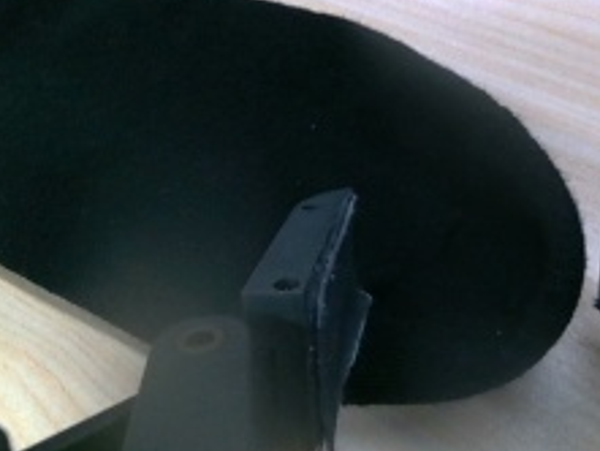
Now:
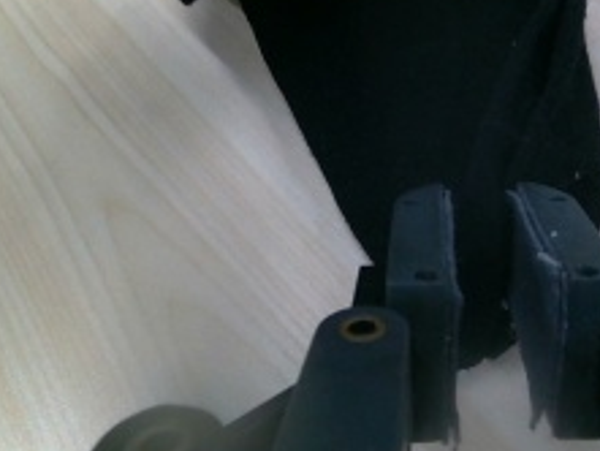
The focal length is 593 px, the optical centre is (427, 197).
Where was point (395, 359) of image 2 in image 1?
on the gripper
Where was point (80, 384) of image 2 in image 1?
out of view
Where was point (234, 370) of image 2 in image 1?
out of view
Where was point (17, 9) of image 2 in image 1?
out of view
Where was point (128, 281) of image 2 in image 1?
out of view
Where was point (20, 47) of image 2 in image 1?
out of view
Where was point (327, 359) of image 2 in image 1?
on the gripper
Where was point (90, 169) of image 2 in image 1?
out of view
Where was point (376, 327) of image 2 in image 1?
on the gripper
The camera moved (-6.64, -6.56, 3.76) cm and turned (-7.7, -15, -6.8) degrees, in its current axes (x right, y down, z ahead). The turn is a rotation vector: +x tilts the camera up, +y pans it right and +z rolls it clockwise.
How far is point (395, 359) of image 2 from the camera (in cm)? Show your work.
Same point in image 1: it moves with the camera, so can't triangulate
Estimated depth: about 6.3 cm
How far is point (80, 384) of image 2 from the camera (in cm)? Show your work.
Same point in image 1: out of view, so can't triangulate
Estimated depth: about 14.9 cm
